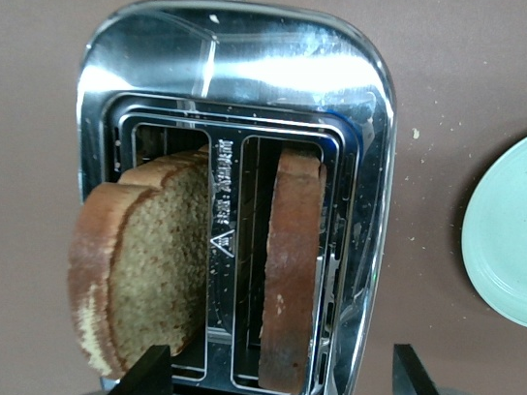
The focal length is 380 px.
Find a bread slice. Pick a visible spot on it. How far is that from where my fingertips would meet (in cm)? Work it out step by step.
Where the fingertips would meet: at (283, 352), depth ≈ 16.4 cm
Bread slice: at (300, 176), depth ≈ 15.8 cm
Forward = object depth − fingertip depth = 15.8 − 16.4 = -0.6 cm
Right of the fingertips ≈ 0.8 cm
Down from the fingertips ≈ -7.6 cm
Straight-line distance = √(forward² + right² + down²) = √((-0.6)² + 0.8² + (-7.6)²) = 7.7 cm
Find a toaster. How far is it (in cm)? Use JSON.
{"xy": [242, 79], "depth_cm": 15.9}
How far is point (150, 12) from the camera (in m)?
0.158
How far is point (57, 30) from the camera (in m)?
0.340
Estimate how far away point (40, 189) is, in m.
0.386
